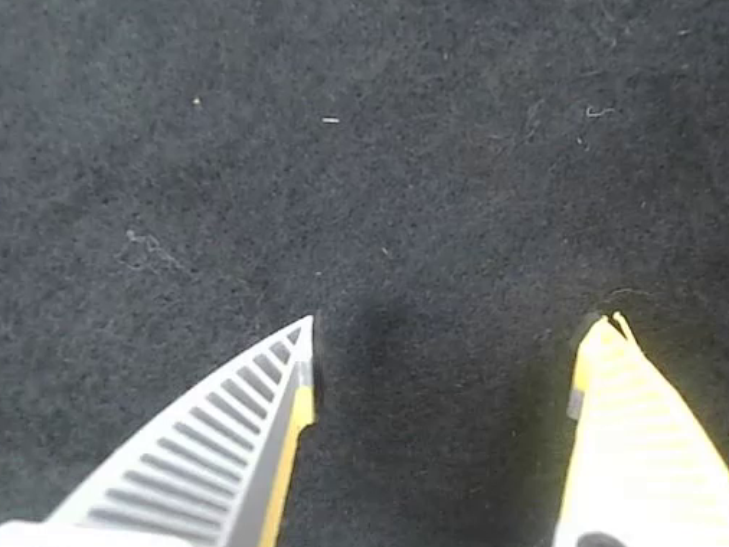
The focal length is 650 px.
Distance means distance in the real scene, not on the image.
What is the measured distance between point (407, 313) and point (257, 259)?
3.5 cm

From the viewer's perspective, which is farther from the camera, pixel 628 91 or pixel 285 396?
pixel 628 91

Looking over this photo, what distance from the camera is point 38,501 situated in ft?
0.488

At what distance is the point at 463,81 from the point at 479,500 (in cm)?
9.3

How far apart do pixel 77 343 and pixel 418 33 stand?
0.099m

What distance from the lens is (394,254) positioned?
0.142 meters

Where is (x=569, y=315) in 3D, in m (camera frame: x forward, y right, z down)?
(0.146, 0.045, 0.009)

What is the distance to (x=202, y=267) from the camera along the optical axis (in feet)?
0.463

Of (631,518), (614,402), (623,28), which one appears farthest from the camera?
(623,28)

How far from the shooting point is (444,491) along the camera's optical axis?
152mm

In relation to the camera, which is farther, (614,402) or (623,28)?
(623,28)

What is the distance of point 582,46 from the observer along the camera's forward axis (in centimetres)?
13.6

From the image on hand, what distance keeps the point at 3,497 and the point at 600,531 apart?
0.130 metres

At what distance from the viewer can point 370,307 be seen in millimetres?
144

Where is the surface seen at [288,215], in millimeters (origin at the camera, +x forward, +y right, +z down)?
(140, -16, -13)

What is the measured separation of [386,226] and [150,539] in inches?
3.24

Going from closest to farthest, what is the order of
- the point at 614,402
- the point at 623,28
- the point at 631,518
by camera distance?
the point at 631,518, the point at 614,402, the point at 623,28

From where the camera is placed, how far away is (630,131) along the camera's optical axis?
0.140 metres

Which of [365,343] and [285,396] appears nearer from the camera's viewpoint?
[285,396]

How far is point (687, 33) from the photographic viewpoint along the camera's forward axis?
0.448 ft

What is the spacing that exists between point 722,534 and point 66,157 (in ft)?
0.429

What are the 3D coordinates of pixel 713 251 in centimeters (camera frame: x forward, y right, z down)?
(14.5, 7.6, -0.5)

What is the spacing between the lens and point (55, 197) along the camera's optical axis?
13.7 cm
